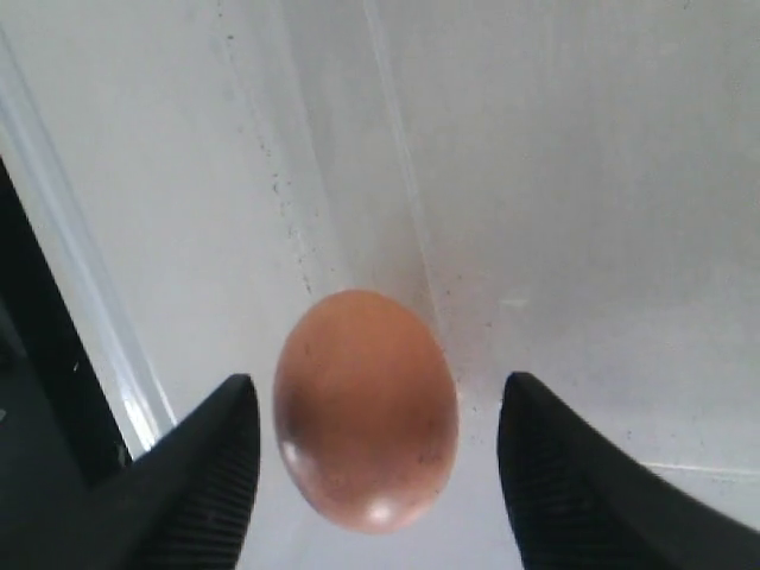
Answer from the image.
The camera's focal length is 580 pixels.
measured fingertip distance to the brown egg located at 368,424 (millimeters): 5
